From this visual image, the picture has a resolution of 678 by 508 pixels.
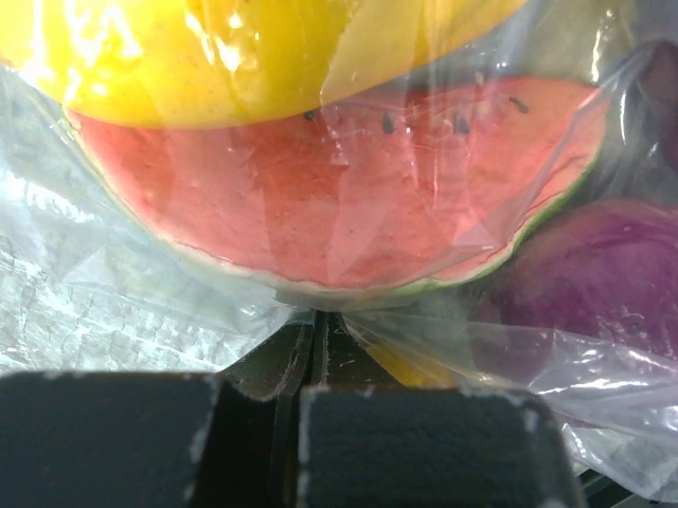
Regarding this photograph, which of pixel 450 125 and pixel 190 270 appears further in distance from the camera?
pixel 190 270

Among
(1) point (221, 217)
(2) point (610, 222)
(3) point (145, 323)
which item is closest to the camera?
(1) point (221, 217)

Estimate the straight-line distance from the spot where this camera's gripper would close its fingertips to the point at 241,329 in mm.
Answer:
37

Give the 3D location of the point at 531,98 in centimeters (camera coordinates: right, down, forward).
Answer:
(5.5, -4.5, 11.6)

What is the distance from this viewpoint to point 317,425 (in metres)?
0.03

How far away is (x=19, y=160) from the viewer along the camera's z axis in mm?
128

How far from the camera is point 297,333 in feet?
0.35

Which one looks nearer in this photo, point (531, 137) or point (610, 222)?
point (531, 137)

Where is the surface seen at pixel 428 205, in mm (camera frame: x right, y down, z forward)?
(24, -13, 110)

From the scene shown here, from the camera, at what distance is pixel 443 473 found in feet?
0.10

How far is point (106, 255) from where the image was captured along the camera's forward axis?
145mm

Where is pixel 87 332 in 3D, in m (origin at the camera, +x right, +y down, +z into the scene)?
(-0.097, 0.030, 0.160)

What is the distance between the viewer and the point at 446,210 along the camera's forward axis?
11.0cm

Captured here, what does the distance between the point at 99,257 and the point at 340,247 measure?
0.09 metres

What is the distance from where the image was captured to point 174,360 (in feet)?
0.55

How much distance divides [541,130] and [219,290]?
0.12 m

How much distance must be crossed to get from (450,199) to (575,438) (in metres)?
0.17

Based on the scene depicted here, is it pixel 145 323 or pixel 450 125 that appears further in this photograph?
pixel 145 323

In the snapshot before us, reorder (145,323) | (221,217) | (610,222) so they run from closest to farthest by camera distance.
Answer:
(221,217) < (610,222) < (145,323)

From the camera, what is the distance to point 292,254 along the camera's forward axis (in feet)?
0.36

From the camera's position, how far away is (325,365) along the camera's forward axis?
0.09 metres

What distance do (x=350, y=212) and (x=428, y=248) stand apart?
0.02 metres

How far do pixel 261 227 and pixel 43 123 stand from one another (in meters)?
0.08

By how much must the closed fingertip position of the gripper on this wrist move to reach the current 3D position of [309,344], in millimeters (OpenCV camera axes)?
(-1, 3, -50)

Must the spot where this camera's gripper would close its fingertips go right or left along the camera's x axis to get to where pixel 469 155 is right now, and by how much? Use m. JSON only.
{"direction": "right", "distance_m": 0.041}

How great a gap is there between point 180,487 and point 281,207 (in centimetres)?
8.4
